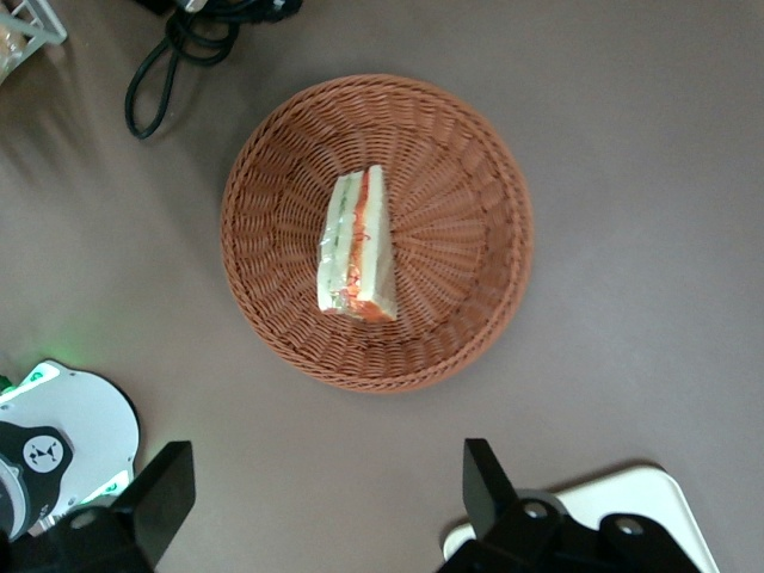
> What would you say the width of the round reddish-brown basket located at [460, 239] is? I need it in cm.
Approximately 29.3 cm.
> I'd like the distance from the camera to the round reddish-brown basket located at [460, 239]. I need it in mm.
Approximately 456 mm.
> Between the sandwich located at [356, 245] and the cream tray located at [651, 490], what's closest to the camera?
Pretty sure it's the sandwich.
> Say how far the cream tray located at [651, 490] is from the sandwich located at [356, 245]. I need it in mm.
Roughly 406 mm in a straight line.
